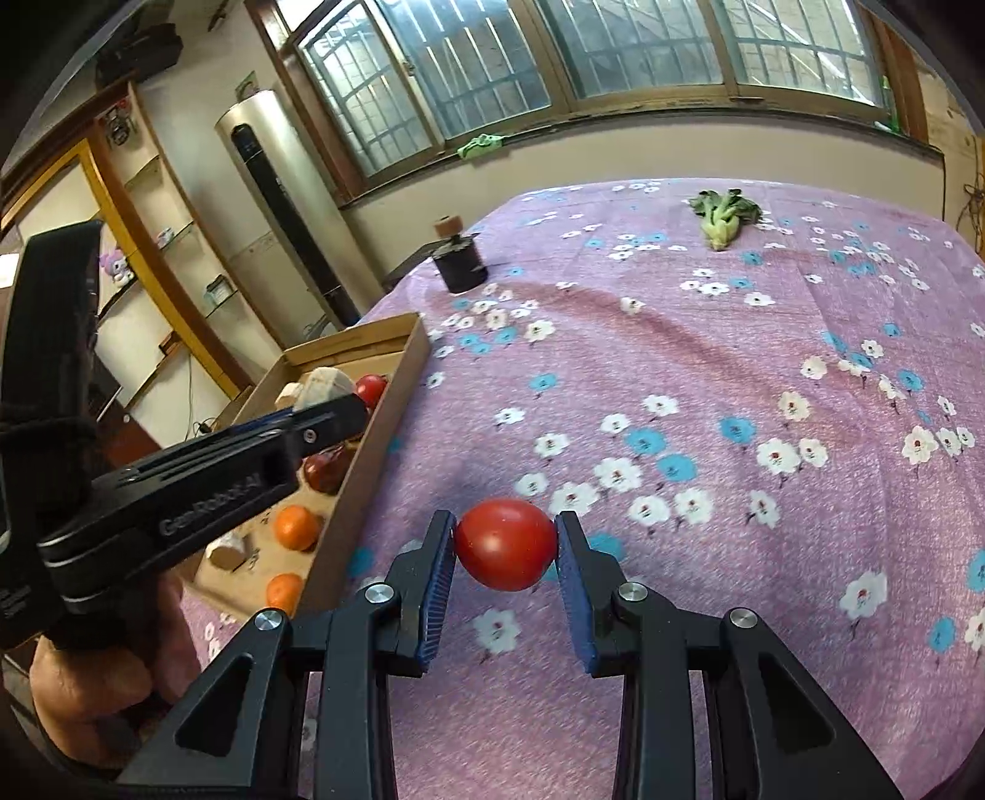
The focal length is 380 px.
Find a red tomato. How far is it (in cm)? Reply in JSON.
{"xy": [504, 540], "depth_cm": 10.6}
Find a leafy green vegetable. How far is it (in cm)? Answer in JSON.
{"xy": [723, 212], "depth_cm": 32.8}
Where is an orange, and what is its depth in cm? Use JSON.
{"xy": [295, 526], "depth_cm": 22.4}
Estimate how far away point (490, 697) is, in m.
0.14
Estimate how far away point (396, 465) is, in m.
0.27
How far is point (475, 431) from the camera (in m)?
0.26
